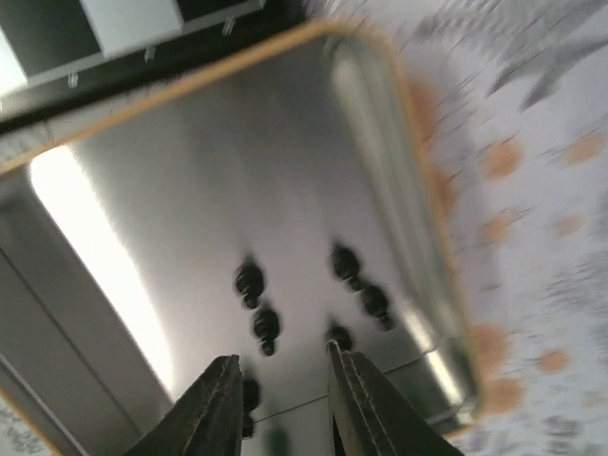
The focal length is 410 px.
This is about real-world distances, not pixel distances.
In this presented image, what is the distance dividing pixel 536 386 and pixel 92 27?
30.5cm

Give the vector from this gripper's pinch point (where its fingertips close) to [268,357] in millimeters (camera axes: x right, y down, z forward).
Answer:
(-17, 37, 129)

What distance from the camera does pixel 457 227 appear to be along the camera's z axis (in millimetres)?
213

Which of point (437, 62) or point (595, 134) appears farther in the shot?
point (595, 134)

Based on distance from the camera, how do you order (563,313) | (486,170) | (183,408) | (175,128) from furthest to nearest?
1. (563,313)
2. (486,170)
3. (175,128)
4. (183,408)

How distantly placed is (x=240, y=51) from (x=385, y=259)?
120 millimetres

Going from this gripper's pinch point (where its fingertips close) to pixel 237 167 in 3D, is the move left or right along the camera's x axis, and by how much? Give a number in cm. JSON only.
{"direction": "left", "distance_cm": 2.8}

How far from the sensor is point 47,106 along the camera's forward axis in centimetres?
15.4

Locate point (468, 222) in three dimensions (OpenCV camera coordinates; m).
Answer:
(0.084, -0.003, 0.213)

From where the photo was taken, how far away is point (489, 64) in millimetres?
186

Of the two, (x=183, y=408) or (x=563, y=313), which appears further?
(x=563, y=313)

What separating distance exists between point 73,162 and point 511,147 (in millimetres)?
204

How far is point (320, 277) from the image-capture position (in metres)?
0.210

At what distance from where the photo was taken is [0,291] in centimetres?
19.0

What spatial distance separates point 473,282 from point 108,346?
199 millimetres

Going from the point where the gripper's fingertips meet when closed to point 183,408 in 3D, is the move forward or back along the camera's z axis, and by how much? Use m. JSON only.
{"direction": "back", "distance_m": 0.029}

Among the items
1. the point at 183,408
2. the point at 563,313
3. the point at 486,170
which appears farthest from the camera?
the point at 563,313

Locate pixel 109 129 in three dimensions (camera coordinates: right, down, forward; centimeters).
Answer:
(-8.4, -4.2, 17.1)

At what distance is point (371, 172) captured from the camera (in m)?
0.194

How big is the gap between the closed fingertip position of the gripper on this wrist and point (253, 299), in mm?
97

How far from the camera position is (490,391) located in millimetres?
258

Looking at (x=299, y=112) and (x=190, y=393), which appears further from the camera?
(x=299, y=112)

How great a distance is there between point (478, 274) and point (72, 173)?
0.685 feet

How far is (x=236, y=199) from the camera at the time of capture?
18.9 centimetres

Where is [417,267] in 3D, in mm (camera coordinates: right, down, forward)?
(59, 21, 214)

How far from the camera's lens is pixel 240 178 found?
0.186 metres

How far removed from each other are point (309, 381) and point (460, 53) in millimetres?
185
